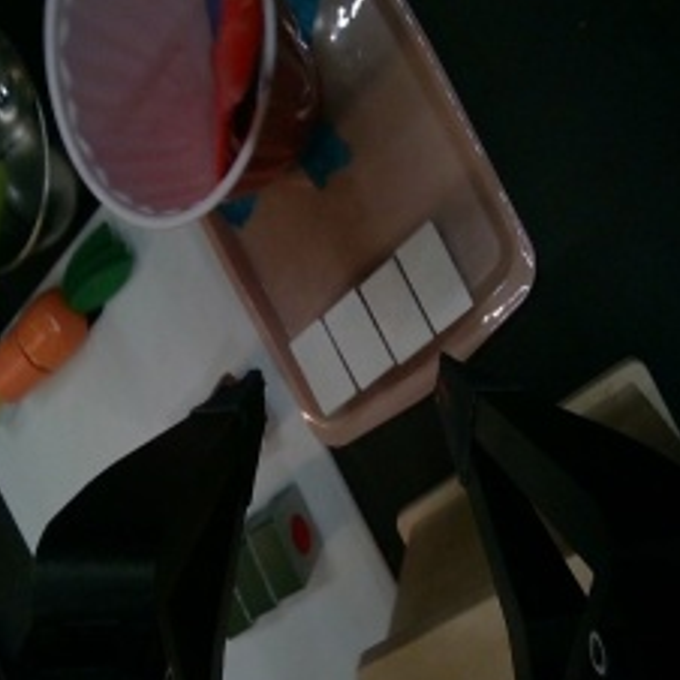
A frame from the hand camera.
Operator: Identify whichever of the spot at pixel (311, 85) and the spot at pixel (25, 407) lies farther from the camera. Format: JSON
Robot: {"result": "spot at pixel (25, 407)"}
Operator: Identify whichever of the spot at pixel (491, 485) and the spot at pixel (455, 233) lies farther from the camera. Format: JSON
Robot: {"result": "spot at pixel (455, 233)"}
Operator: what is distance of the pale pink tray seen at (446, 173) to the camera
I need it in cm. Format: JSON
Robot: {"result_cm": 25.7}
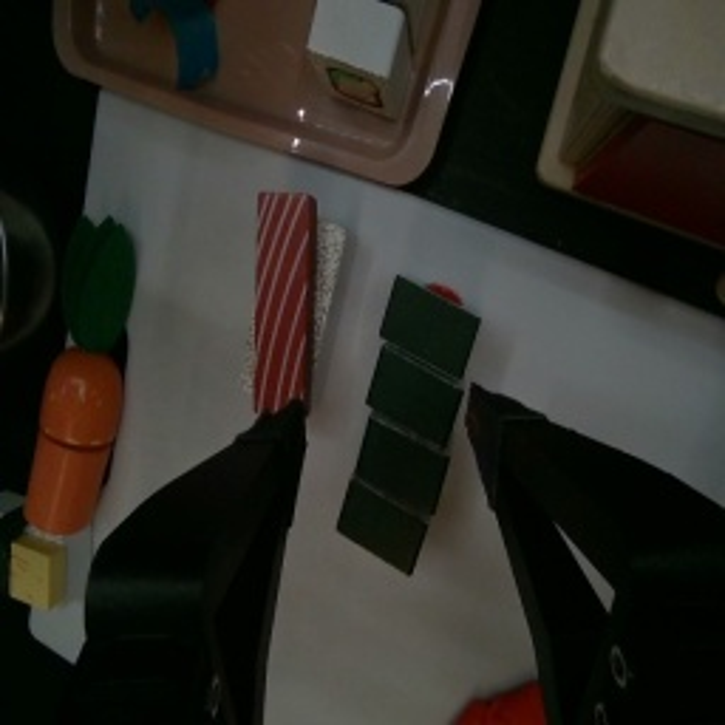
Operator: Identify whichever of the spot at pixel (327, 409) and the red-striped bar seen at (284, 298) lies farther from the camera. Format: JSON
Robot: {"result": "spot at pixel (327, 409)"}
Operator: what is distance of the toy carrot seen at (75, 443) to the camera
I need it in cm. Format: JSON
Robot: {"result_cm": 24.2}
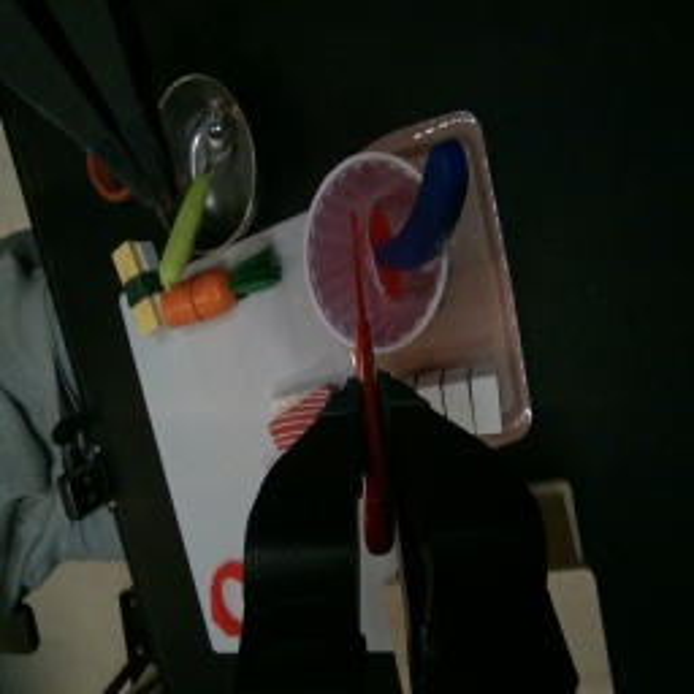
Operator: Identify whichever of the spot at pixel (261, 272) and the knife seen at (370, 410) lies farther from the camera. Format: JSON
Robot: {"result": "spot at pixel (261, 272)"}
Operator: what is distance of the bowl seen at (204, 123) to the camera
I need it in cm. Format: JSON
Robot: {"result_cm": 42.1}
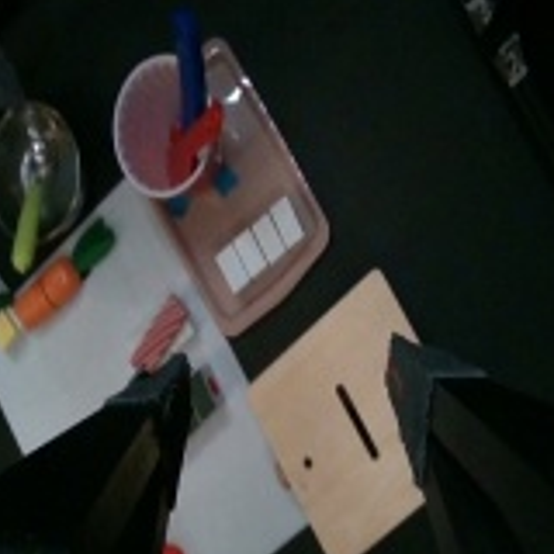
Operator: Identify whichever of the spot at pixel (313, 320) and the spot at pixel (95, 521) lies farther from the camera. Format: JSON
Robot: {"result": "spot at pixel (313, 320)"}
Operator: what is distance of the cup seen at (178, 129) to the camera
I need it in cm. Format: JSON
Robot: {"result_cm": 55.9}
